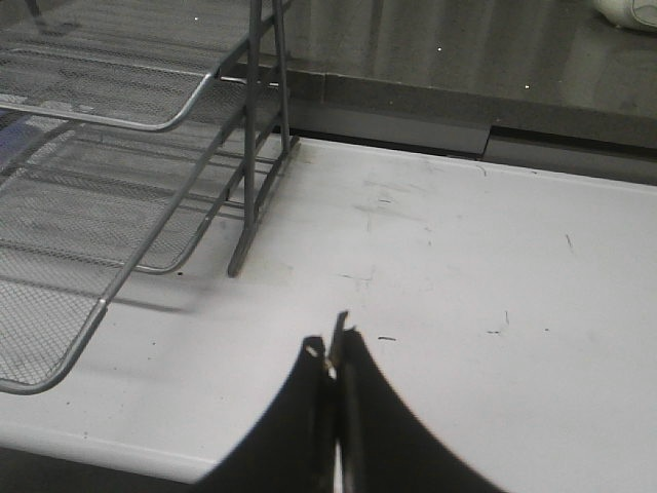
more distant: the surface at (566, 366) or the surface at (526, 466): The surface at (566, 366)
direct distance the surface at (516, 174)–the surface at (356, 142): 8.5 in
the surface at (317, 353) observed depth: 3.9 in
more distant: the surface at (368, 469) or the surface at (356, 142): The surface at (356, 142)
the surface at (516, 174) camera distance: 26.4 in
depth of the surface at (504, 159): 26.9 in
